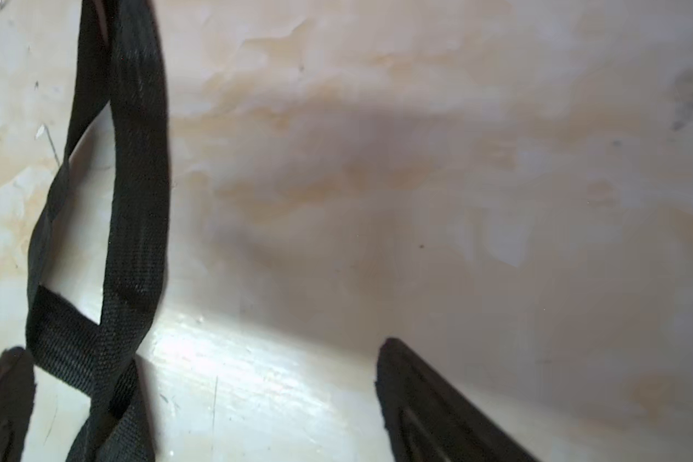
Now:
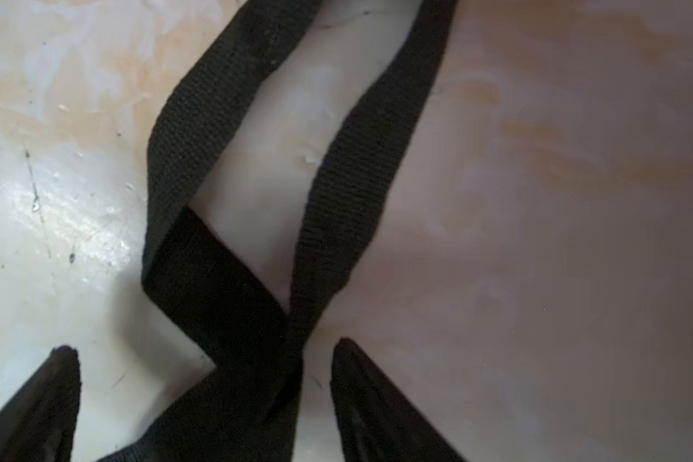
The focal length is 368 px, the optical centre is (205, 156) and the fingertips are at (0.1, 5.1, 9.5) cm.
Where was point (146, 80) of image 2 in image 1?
[24, 229]
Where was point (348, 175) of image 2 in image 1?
[132, 251]
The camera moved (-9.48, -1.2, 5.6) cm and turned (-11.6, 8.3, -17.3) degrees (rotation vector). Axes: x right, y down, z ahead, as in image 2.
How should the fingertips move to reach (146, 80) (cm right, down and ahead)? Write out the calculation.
Same point in image 1: (24, 229)
Lens distortion: small
Corrected for the turn = (24, 229) rotated by (11.6, -8.3, 17.3) degrees = (-50, 88)
Shift in x = -50 - 146 = -196 px
Pixels from centre = -50 - 205 = -255 px
Depth = (focal length · move right - pixels from centre · move ahead) / shift = (368 · (-9.48) - (-255) · 5.6) / (-196) = (-3488.64 - (-1428)) / (-196) = -2060.64 / (-196) = 10.5 cm
Right of the camera ≈ -1.7 cm
Down from the camera ≈ -2.0 cm
From the fingertips = (right, down, depth) - fingertips = (-1.7, -2.0, 10.5) - (0.1, 5.1, 9.5) = (-1.8, -7.1, 1.0) cm
Between the fingers? no
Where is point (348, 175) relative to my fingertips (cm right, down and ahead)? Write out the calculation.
Same point in image 1: (132, 251)
Lens distortion: small
Corrected for the turn = (132, 251) rotated by (11.6, -8.3, 17.3) degrees = (63, 144)
Shift in x = 63 - 348 = -285 px
Pixels from centre = 63 - 205 = -142 px
Depth = (focal length · move right - pixels from centre · move ahead) / shift = (368 · (-9.48) - (-142) · 5.6) / (-285) = (-3488.64 - (-795.2)) / (-285) = -2693.44 / (-285) = 9.5 cm
Right of the camera = (x - centre x) · depth / focal length = (348 - 205) · 9.5 / 368 = 3.7 cm
Down from the camera = (y - centre y) · depth / focal length = (175 - 156) · 9.5 / 368 = 0.5 cm
From the fingertips = (right, down, depth) - fingertips = (3.7, 0.5, 9.5) - (0.1, 5.1, 9.5) = (3.6, -4.6, 0.0) cm
Between the fingers? no
